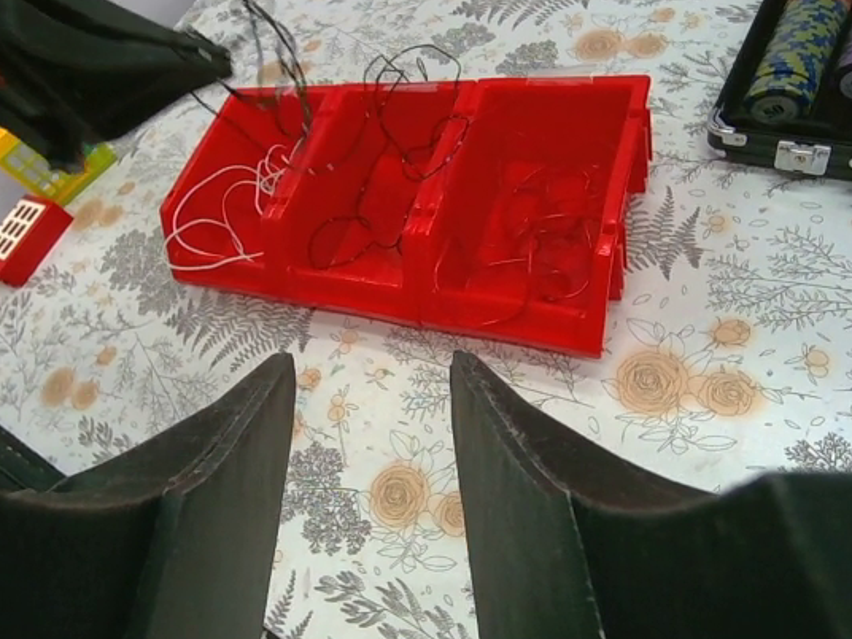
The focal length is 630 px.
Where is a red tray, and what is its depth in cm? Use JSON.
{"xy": [460, 210], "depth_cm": 43.2}
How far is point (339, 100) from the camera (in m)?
0.502
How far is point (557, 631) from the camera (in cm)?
6.7
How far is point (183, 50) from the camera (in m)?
0.317
